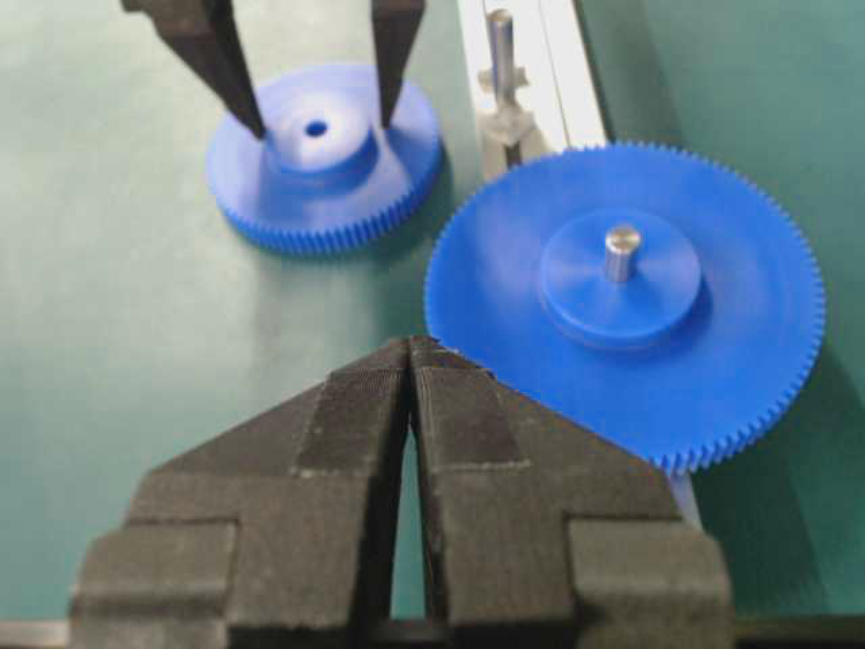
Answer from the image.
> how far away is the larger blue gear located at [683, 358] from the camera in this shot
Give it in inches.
approx. 12.4 in
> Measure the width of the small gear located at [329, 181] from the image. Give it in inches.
approx. 4.6 in
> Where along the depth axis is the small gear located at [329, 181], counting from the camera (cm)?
approx. 42.2 cm
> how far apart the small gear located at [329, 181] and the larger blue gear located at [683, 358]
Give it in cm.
approx. 19.4 cm
